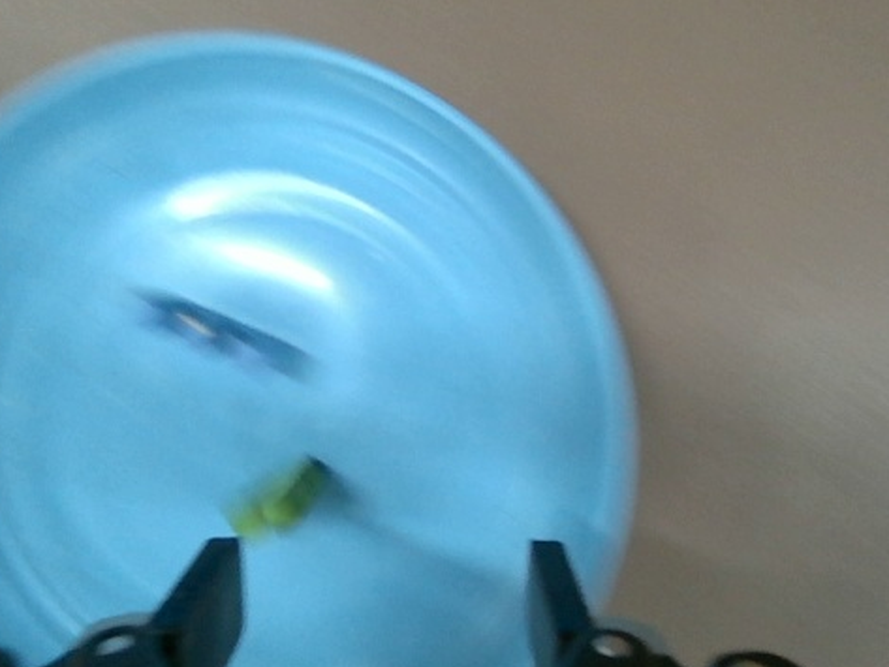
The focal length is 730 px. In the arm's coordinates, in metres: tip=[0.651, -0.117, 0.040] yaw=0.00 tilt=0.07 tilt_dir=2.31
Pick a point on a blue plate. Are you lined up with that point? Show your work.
Blue plate: pixel (211, 260)
Spot straight below the gripper: (398, 544)
Offset right in the image ~ -0.049 m
Offset up in the image ~ 0.079 m
Image right, in the arm's axes = (cos(yaw), sin(yaw)) = (cos(0.00), sin(0.00)) = (1.000, 0.000)
Image up, in the arm's axes = (-sin(yaw), cos(yaw)) = (0.000, 1.000)
Move = offset right * image right + offset up * image up = -0.049 * (1.000, 0.000) + 0.079 * (0.000, 1.000) = (-0.049, 0.079) m
Target = tip + move = (0.651, -0.117) + (-0.049, 0.079) = (0.602, -0.038) m
Distance to move = sqrt((-0.049)**2 + 0.079**2) = 0.093 m
Lined up (within 0.02 m)? 0.093 >= 0.02, so no
